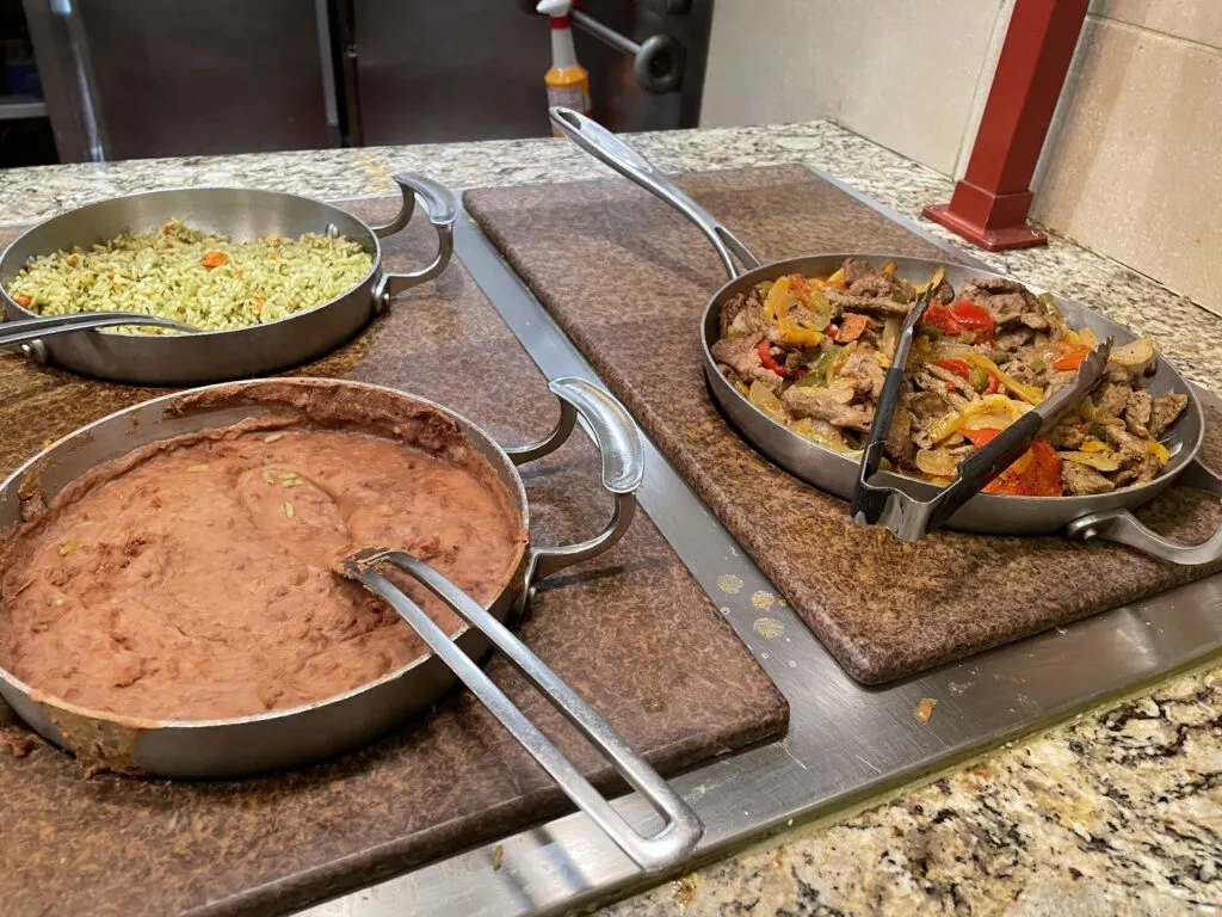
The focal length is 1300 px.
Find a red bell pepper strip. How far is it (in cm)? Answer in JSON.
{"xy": [1024, 468], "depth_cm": 80.8}
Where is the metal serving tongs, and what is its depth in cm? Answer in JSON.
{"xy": [523, 726], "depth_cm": 59.2}
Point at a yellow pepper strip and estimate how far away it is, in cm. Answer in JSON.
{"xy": [970, 412], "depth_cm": 84.5}
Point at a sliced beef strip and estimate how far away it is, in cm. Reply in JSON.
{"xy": [825, 408], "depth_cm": 84.5}
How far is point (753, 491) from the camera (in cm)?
82.7
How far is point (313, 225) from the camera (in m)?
1.049
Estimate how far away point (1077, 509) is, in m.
0.790
